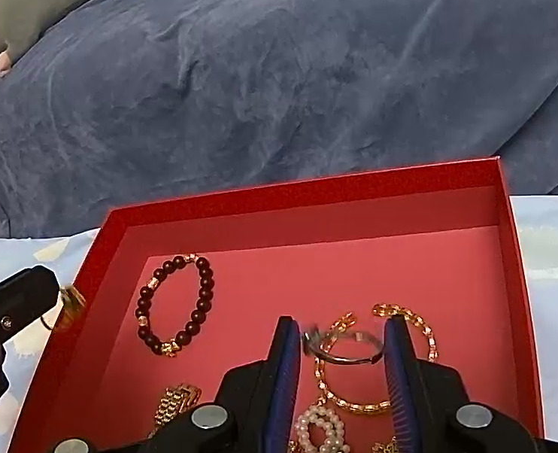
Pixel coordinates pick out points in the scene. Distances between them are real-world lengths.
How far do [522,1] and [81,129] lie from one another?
2.608 ft

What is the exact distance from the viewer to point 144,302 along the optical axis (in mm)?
287

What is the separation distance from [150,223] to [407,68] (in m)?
0.448

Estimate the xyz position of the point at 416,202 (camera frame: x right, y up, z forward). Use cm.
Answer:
(7.2, 1.2, 23.5)

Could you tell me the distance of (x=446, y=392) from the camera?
85mm

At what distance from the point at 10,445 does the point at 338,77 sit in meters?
0.593

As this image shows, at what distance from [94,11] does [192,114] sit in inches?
16.90

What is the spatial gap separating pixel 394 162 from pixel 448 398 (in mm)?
617

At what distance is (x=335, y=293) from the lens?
0.247 metres

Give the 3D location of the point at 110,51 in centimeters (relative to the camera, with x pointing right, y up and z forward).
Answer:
(-31.0, 30.7, 75.5)

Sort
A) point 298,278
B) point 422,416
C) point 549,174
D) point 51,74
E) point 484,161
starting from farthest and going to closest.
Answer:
point 51,74 > point 549,174 > point 298,278 > point 484,161 > point 422,416

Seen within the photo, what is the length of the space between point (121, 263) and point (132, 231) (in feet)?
0.075

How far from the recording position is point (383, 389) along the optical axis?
201 millimetres

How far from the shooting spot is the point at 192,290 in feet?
0.936

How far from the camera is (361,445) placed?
7.39 inches

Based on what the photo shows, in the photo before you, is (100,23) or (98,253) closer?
(98,253)

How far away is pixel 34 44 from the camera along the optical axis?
36.45 inches

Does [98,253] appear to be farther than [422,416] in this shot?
Yes

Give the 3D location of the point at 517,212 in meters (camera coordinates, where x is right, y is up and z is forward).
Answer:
(0.139, 0.007, 0.245)

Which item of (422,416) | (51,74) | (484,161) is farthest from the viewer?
(51,74)

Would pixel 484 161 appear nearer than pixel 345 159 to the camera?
Yes

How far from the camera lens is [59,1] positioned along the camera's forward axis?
0.944m

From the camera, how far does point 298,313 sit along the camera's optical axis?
24.7cm
